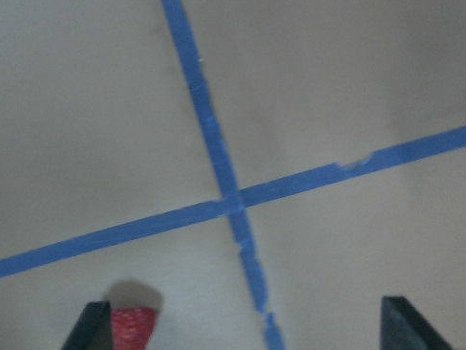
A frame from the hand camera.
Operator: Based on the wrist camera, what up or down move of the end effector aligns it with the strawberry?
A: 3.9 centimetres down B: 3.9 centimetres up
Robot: A
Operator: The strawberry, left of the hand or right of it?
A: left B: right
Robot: A
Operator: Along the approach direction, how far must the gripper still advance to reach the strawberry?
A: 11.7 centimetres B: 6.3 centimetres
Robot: B
